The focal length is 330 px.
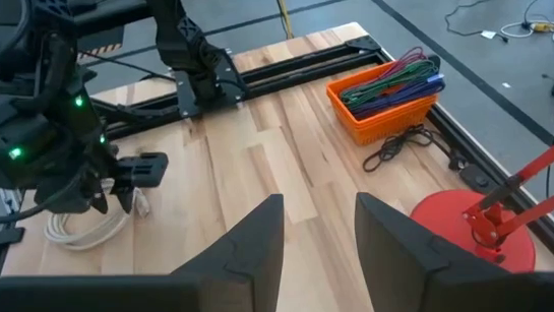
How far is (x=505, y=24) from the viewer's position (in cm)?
219.0

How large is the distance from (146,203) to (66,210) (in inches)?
6.24

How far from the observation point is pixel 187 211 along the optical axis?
0.521 m

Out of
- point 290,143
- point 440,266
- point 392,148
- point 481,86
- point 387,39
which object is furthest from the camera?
point 387,39

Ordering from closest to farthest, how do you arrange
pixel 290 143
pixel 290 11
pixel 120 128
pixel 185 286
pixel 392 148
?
1. pixel 185 286
2. pixel 392 148
3. pixel 290 143
4. pixel 120 128
5. pixel 290 11

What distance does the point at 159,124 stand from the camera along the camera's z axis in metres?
0.664

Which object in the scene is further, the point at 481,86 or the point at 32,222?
the point at 481,86

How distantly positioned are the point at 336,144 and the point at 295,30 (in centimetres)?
219.0

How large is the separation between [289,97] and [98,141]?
371mm

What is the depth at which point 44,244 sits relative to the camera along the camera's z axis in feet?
1.712

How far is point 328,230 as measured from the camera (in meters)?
0.465

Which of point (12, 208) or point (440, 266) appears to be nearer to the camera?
point (440, 266)

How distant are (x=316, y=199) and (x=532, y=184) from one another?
4.451 feet

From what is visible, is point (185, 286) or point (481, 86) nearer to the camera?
point (185, 286)

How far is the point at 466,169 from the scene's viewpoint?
47.4 cm

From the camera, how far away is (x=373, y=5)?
8.645 feet

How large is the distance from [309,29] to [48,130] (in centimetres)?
242.5

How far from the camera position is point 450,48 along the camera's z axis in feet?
6.935

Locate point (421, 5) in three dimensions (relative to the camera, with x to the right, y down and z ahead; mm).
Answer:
(1146, -1192, 2535)

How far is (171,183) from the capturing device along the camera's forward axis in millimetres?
563

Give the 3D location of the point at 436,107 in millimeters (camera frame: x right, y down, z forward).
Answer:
(279, -85, 562)

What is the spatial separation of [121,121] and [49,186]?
0.297 meters

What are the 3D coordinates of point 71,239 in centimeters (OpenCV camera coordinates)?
(-30.4, 12.4, 50.3)
